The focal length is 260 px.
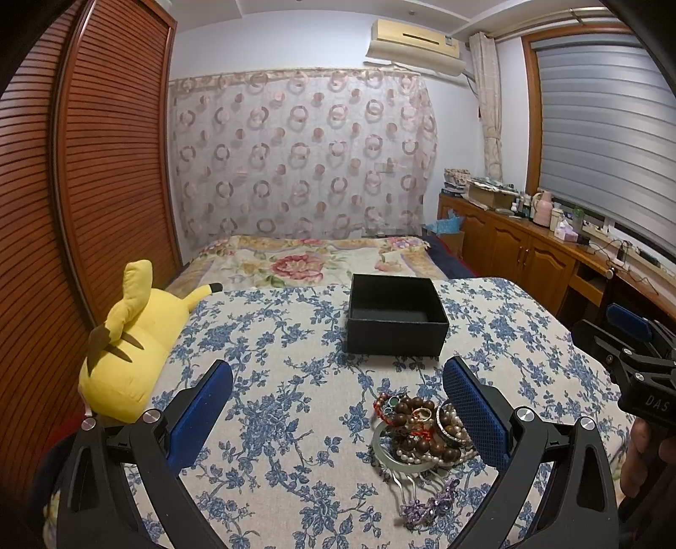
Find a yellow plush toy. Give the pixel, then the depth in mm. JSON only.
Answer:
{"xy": [127, 351], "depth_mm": 416}

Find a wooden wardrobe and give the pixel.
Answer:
[85, 169]

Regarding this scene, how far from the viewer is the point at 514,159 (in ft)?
5.321

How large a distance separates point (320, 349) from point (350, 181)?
2.008m

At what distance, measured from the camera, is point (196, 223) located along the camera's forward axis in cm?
201.3

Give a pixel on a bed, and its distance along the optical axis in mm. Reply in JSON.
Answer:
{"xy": [313, 262], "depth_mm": 1308}

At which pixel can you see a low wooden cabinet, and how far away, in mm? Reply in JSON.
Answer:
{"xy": [533, 245], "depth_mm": 1227}

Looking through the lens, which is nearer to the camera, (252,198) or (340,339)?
(340,339)

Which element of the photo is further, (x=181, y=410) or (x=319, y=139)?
(x=319, y=139)

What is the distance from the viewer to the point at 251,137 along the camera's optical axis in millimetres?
1779

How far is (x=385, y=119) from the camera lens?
1.855m

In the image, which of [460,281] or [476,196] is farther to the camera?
[476,196]

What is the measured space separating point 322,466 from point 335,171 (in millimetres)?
2155

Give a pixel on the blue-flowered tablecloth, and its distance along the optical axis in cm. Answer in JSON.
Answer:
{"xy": [275, 380], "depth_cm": 29.4}

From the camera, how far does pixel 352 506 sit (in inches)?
6.38

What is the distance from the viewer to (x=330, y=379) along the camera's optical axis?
0.980 feet

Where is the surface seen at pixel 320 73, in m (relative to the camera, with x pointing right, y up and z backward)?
(-0.138, 1.759, -1.599)

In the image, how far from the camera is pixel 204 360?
0.314 m

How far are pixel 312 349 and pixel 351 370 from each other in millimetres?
65

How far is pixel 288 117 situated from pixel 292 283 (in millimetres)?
1529

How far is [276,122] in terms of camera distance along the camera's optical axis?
1759mm

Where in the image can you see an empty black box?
(395, 315)

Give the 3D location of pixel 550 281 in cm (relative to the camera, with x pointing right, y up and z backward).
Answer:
(120.6, 3.2, -111.0)
